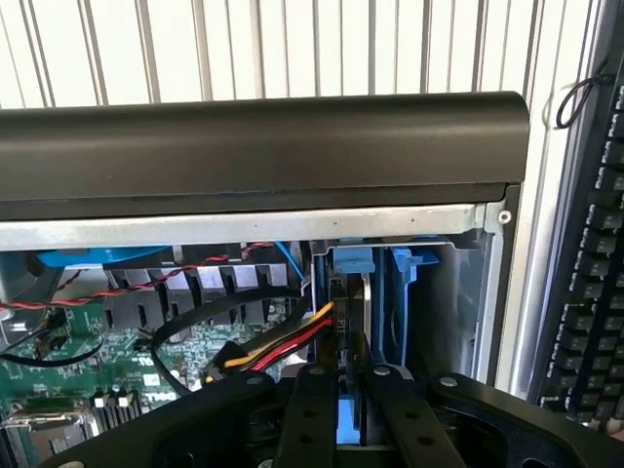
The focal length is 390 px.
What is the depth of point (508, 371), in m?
0.367
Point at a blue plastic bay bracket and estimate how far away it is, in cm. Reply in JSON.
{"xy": [352, 260], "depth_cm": 15.6}
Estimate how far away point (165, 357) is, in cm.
33.0
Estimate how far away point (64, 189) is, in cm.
13.2
